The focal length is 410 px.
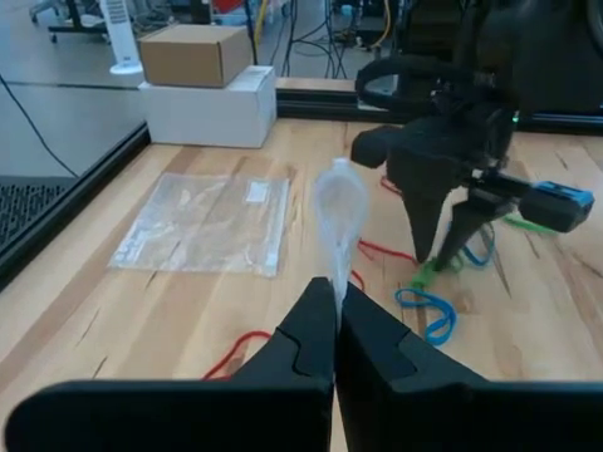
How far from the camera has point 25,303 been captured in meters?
0.337

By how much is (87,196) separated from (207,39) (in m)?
0.232

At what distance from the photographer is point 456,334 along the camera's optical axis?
0.309 metres

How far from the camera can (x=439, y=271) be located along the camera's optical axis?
35.9 centimetres

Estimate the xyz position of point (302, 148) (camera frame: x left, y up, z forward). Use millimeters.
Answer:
(-1, 103, 547)

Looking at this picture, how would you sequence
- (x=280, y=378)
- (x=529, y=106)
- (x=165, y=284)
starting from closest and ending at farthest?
(x=280, y=378) → (x=529, y=106) → (x=165, y=284)

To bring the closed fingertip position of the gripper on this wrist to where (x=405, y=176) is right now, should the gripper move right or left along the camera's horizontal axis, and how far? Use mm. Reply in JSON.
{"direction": "right", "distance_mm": 61}

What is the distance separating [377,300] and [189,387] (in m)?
0.314

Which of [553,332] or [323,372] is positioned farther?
[553,332]

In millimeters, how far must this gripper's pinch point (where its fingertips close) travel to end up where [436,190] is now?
184

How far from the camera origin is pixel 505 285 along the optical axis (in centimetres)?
34.7

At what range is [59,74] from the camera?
3250 mm

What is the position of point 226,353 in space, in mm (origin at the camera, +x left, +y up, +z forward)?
(55, -94, 297)

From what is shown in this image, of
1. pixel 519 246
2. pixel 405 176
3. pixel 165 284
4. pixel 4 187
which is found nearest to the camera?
pixel 405 176

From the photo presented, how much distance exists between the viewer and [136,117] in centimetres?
255.2

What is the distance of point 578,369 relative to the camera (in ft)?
0.931

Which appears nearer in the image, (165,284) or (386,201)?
(165,284)

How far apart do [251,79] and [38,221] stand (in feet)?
0.988

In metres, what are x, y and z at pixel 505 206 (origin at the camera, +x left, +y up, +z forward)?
(-0.149, 0.014, 0.299)

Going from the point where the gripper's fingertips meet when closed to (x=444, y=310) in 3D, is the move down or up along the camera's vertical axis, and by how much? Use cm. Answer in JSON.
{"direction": "down", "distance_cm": 4.7}

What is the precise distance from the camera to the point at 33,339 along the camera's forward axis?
0.307 meters

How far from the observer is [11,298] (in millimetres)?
341

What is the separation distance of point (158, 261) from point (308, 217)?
0.154 meters

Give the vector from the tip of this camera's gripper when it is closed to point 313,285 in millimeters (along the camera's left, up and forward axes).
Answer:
(5, 6, -10)

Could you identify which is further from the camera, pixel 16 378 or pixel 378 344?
pixel 16 378

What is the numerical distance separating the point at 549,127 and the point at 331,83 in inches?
13.55

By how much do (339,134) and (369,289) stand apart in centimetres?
29.4
